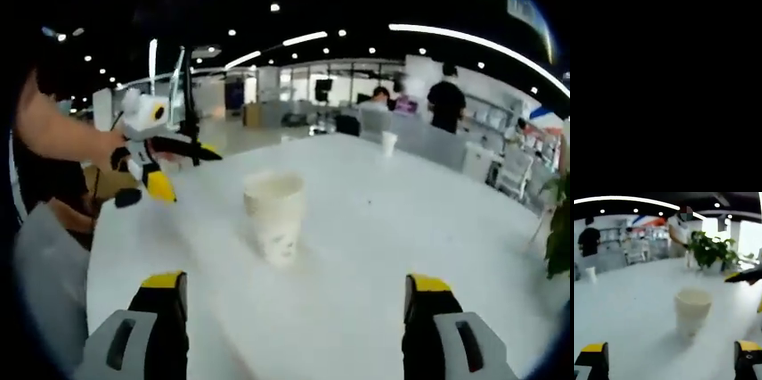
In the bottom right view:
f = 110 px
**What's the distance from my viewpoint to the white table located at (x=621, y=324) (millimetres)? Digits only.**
287

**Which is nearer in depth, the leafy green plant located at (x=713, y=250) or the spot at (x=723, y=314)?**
spot at (x=723, y=314)

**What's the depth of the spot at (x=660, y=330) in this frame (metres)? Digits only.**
0.273

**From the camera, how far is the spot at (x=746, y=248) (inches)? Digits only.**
151.9

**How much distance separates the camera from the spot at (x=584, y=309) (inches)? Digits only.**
13.4

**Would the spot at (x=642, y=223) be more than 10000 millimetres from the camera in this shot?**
no

